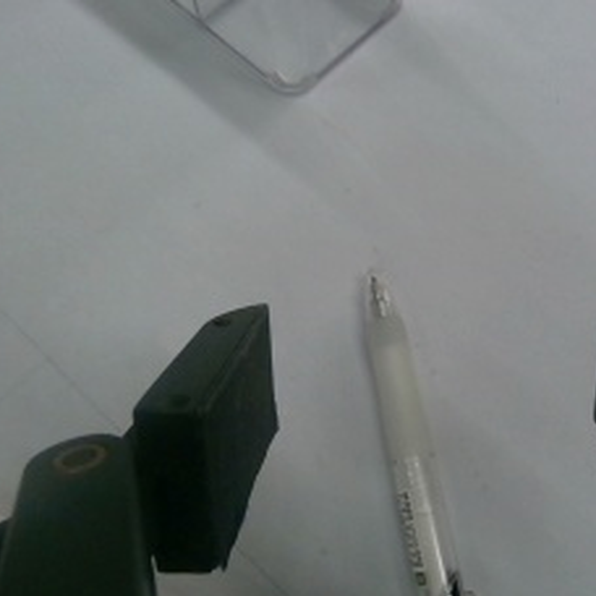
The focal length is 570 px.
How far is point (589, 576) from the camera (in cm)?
15.6
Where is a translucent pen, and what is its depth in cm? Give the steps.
Location: (409, 445)
Opposite edges: (385, 460), (433, 448)
Size in pixels = sqrt((433 - 385)**2 + (460 - 448)**2) = 49 px
True size ~ 1.4 cm
Depth = focal length * true size / size in pixels = 570 * 1.4 / 49 = 16.3 cm
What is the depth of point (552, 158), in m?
0.192
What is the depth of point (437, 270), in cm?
17.6
